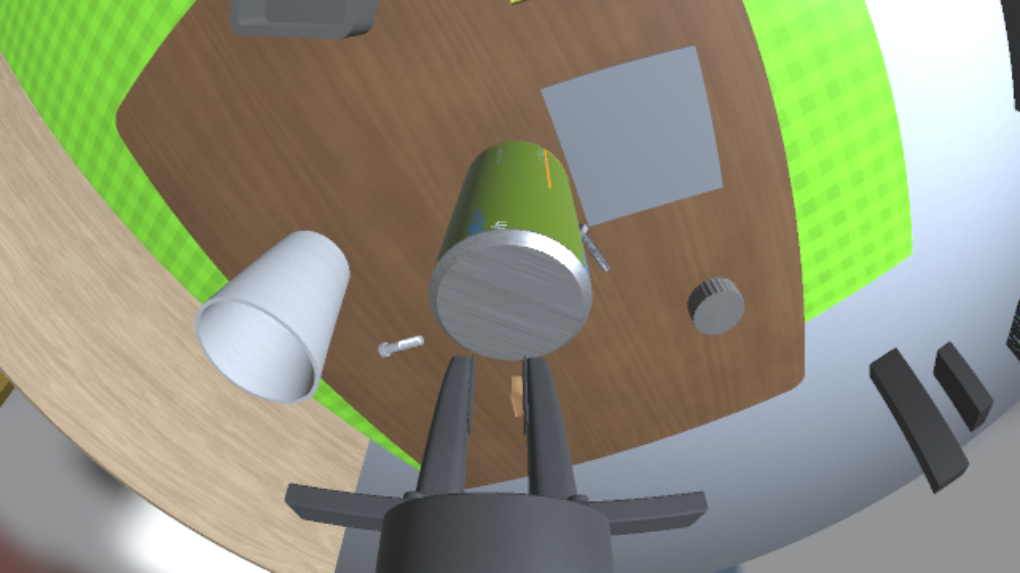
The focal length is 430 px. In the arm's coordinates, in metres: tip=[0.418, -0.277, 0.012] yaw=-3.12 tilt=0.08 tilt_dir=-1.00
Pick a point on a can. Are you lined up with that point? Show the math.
Can: pixel (512, 257)
Spot straight below the gripper: (503, 296)
Error right in the picture: about 0.002 m
Error up in the picture: about 0.018 m
Picture right, in the arm's axes = (cos(yaw), sin(yaw)) = (cos(-3.12), sin(-3.12)) = (-1.000, -0.022)
Picture up, in the arm's axes = (-sin(yaw), cos(yaw)) = (0.022, -1.000)
Move = error right * picture right + error up * picture up = 0.002 * (-1.000, -0.022) + 0.018 * (0.022, -1.000) = (-0.002, -0.018) m
Goal = tip + move = (0.418, -0.277) + (-0.002, -0.018) = (0.416, -0.295) m
Distance to move = sqrt((-0.002)^2 + (-0.018)^2) = 0.018 m
Lined up (within 0.02 m)? 0.018 < 0.02, so yes
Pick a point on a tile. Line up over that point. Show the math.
Tile: pixel (636, 134)
Spot straight below the gripper: (503, 296)
Error right in the picture: about 0.074 m
Error up in the picture: about 0.036 m
Picture right, in the arm's axes = (cos(yaw), sin(yaw)) = (cos(-3.12), sin(-3.12)) = (-1.000, -0.022)
Picture up, in the arm's axes = (-sin(yaw), cos(yaw)) = (0.022, -1.000)
Move = error right * picture right + error up * picture up = 0.074 * (-1.000, -0.022) + 0.036 * (0.022, -1.000) = (-0.073, -0.038) m
Goal = tip + move = (0.418, -0.277) + (-0.073, -0.038) = (0.345, -0.315) m
Distance to move = sqrt((-0.073)^2 + (-0.038)^2) = 0.082 m
Lined up before moving (within 0.02 m)? 0.082 >= 0.02, so no
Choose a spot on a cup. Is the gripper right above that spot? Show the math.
Cup: pixel (295, 300)
Spot straight below the gripper: (503, 296)
Error right in the picture: about -0.122 m
Error up in the picture: about -0.043 m
Picture right, in the arm's axes = (cos(yaw), sin(yaw)) = (cos(-3.12), sin(-3.12)) = (-1.000, -0.022)
Picture up, in the arm's axes = (-sin(yaw), cos(yaw)) = (0.022, -1.000)
Move = error right * picture right + error up * picture up = -0.122 * (-1.000, -0.022) + (-0.043) * (0.022, -1.000) = (0.121, 0.046) m
Goal = tip + move = (0.418, -0.277) + (0.121, 0.046) = (0.539, -0.231) m
Distance to move = sqrt(0.121^2 + 0.046^2) = 0.129 m
Lined up (within 0.02 m)? 0.129 >= 0.02, so no
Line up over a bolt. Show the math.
Bolt: pixel (593, 249)
Spot straight below the gripper: (503, 296)
Error right in the picture: about 0.056 m
Error up in the picture: about -0.043 m (measured in the arm's xy plane; from this camera angle, the point appears above the landing spot)
Picture right, in the arm's axes = (cos(yaw), sin(yaw)) = (cos(-3.12), sin(-3.12)) = (-1.000, -0.022)
Picture up, in the arm's axes = (-sin(yaw), cos(yaw)) = (0.022, -1.000)
Move = error right * picture right + error up * picture up = 0.056 * (-1.000, -0.022) + (-0.043) * (0.022, -1.000) = (-0.057, 0.042) m
Goal = tip + move = (0.418, -0.277) + (-0.057, 0.042) = (0.361, -0.235) m
Distance to move = sqrt((-0.057)^2 + 0.042^2) = 0.071 m
Lined up before moving (within 0.02 m)? 0.071 >= 0.02, so no
